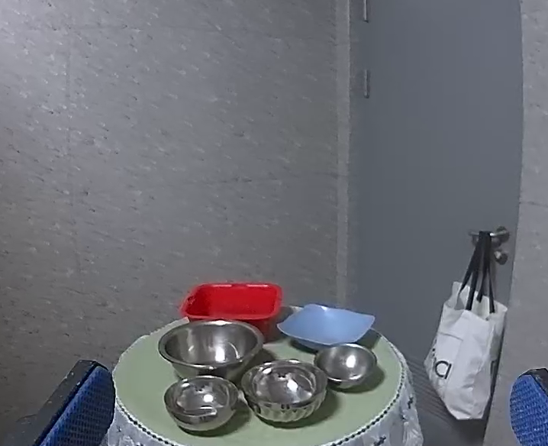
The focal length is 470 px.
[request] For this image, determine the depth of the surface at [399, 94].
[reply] It's 1.70 meters away.
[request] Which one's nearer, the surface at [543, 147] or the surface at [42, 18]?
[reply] The surface at [543, 147] is the nearer one.
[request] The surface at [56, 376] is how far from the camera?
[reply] Somewhere near 1.67 meters.
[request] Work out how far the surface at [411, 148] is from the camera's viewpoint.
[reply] It's roughly 1.68 meters from the lens.
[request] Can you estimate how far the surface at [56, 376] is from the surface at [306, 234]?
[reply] That's roughly 1.20 meters.
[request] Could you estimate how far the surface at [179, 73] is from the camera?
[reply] Looks like 1.69 meters.
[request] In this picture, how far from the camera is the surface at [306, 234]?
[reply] 2.08 meters, roughly.
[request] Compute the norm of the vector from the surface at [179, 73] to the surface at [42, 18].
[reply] About 0.55 meters, straight-line.
